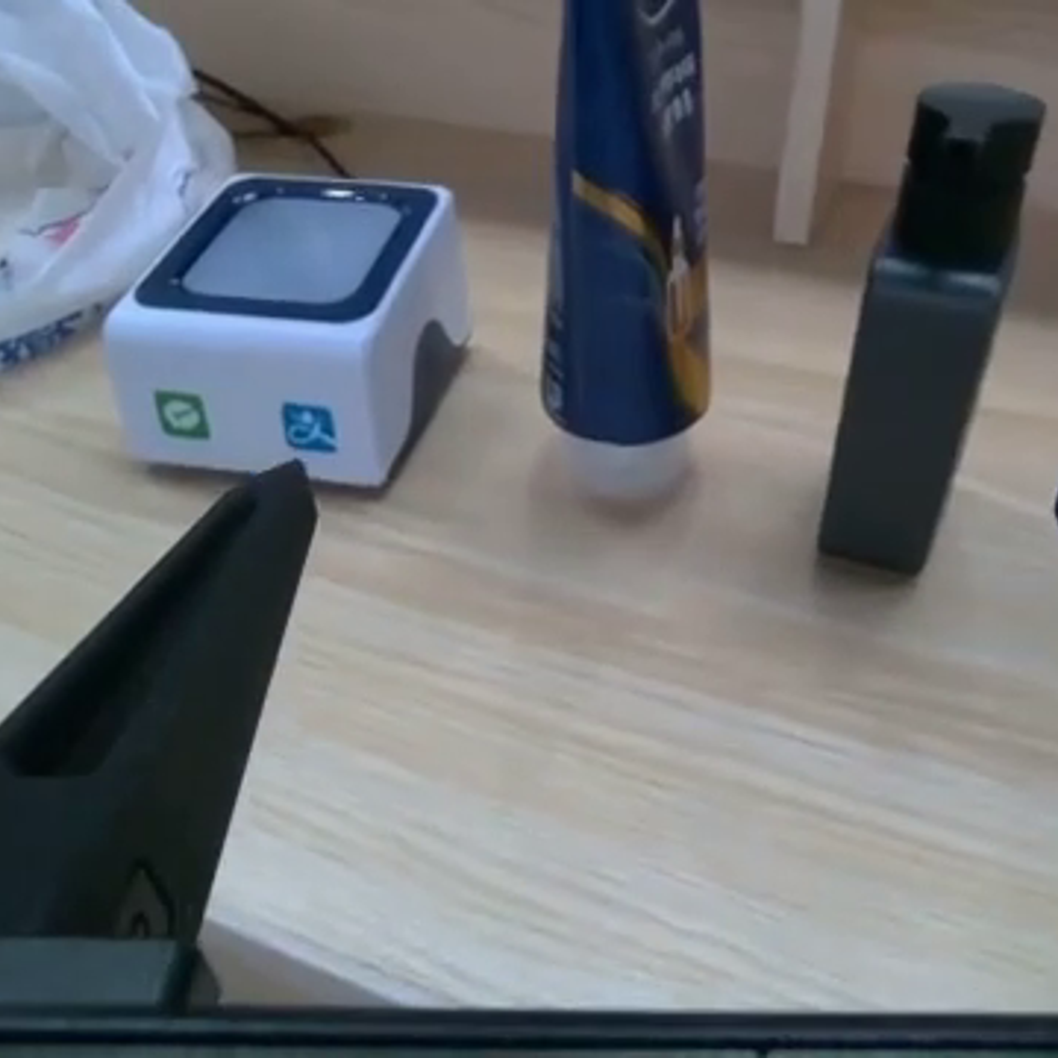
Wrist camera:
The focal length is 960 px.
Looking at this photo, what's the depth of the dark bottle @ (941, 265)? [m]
I'd estimate 0.241m.
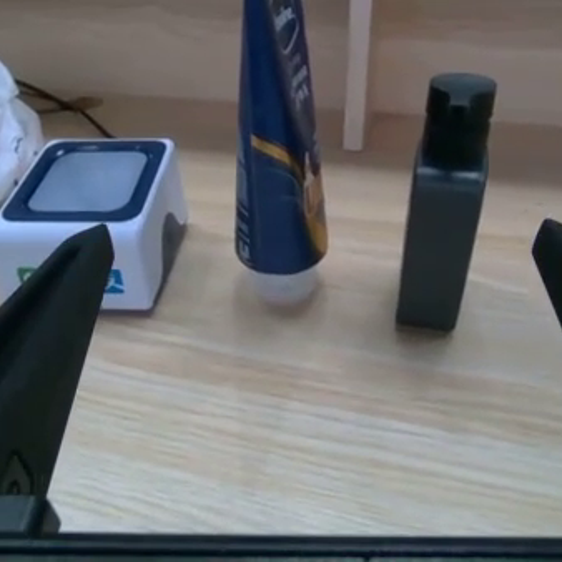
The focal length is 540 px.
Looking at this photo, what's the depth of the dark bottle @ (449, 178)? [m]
I'd estimate 0.254m.
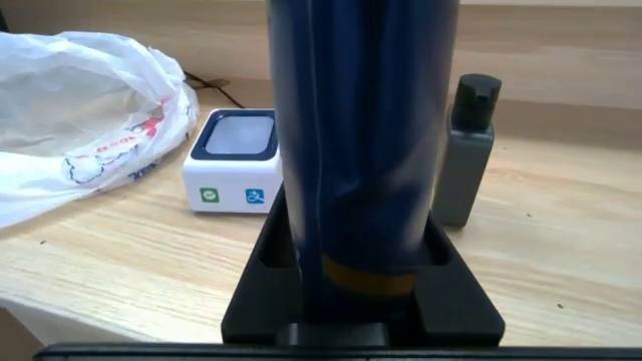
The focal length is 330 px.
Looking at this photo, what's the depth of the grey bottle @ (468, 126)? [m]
I'd estimate 0.260m.
